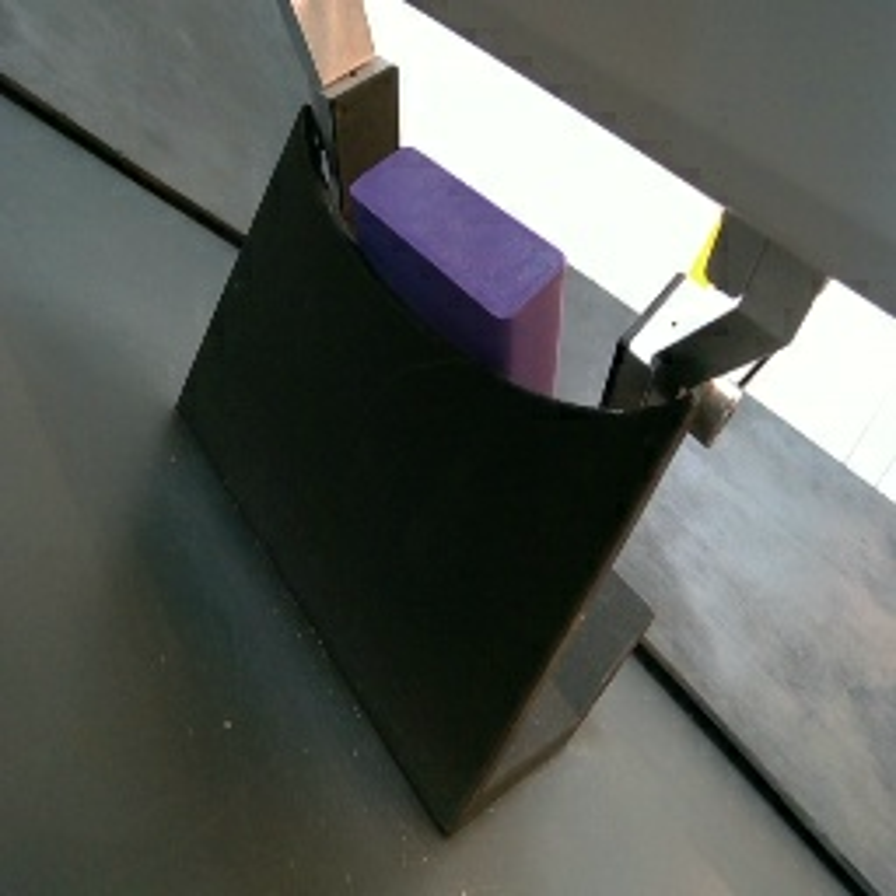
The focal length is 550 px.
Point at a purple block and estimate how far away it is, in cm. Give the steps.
Pixel: (481, 278)
Endpoints: (352, 186), (559, 336)
Size in the image = √((559 − 352)² + (336 − 186)²) = 256 px
Real size ≈ 5.6 cm
Depth = focal length × real size / size in the image = 550 × 5.6 / 256 = 12.0 cm
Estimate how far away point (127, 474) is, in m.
0.12
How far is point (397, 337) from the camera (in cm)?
12.2
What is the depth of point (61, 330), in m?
0.15
